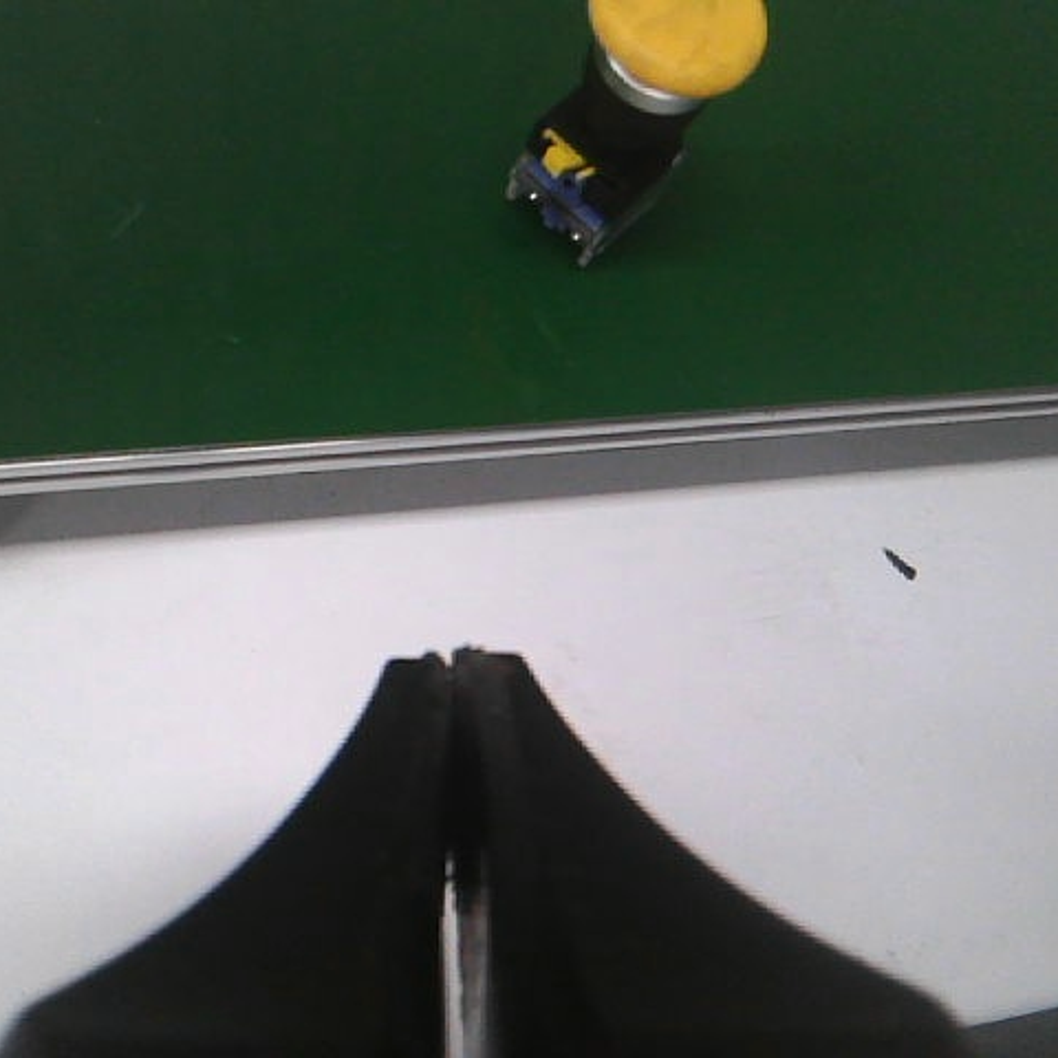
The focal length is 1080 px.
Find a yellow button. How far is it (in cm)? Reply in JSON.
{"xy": [697, 49], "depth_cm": 22.3}
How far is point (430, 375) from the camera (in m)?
0.268
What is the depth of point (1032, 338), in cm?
30.2
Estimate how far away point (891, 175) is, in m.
0.311
